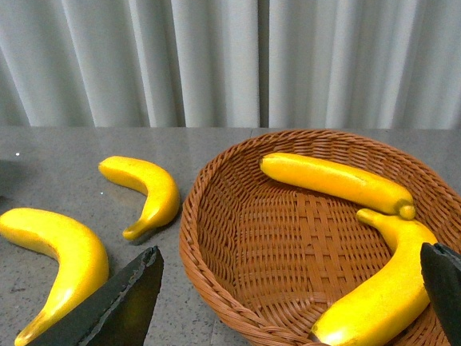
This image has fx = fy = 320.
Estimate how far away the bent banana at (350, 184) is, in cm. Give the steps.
Physical span: about 17.9 cm
Endpoints: (262, 157), (413, 203)
Span in pixels = sqrt((413 - 262)^2 + (203 - 157)^2) = 158 px
Depth = focal length * physical span / span in pixels = 320 * 17.9 / 158 = 36.3 cm
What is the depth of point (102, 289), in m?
0.077
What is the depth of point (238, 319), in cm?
18.2
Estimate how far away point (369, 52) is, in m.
0.605
